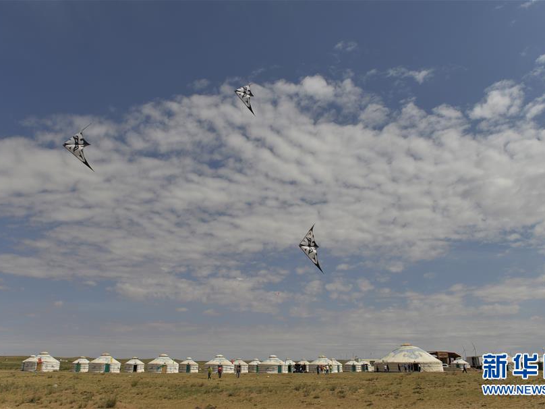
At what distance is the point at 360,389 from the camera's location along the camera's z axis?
122ft

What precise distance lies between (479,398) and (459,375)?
29.6 m

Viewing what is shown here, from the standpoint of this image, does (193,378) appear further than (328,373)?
No

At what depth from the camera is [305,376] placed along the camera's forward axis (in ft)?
216

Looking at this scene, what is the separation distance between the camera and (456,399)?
2909 centimetres

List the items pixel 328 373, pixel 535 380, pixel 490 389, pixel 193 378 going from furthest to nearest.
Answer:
1. pixel 328 373
2. pixel 193 378
3. pixel 535 380
4. pixel 490 389

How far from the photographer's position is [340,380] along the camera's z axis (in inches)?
2020

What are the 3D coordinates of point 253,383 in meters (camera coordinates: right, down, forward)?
(-2.10, 19.91, 47.51)

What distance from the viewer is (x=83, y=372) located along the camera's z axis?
74.9m

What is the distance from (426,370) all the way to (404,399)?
4891cm

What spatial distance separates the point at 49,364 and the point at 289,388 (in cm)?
5844

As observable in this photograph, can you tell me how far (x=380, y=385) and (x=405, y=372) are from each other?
112 ft

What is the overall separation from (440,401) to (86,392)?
27565 millimetres

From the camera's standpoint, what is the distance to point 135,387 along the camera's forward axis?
41165 mm

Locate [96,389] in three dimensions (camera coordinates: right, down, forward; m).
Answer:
(-16.01, 16.81, 39.35)

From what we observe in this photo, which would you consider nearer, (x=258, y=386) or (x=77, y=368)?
(x=258, y=386)

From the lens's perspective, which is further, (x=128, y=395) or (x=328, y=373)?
(x=328, y=373)

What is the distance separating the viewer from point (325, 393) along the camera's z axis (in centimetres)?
3503

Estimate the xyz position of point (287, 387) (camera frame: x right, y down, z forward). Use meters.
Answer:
(1.38, 17.11, 39.84)

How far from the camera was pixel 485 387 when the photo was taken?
33112 mm

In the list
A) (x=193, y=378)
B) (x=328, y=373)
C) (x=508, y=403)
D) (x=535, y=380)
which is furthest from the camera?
(x=328, y=373)

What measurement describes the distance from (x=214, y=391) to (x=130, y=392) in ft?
23.1

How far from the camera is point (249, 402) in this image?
3071 cm
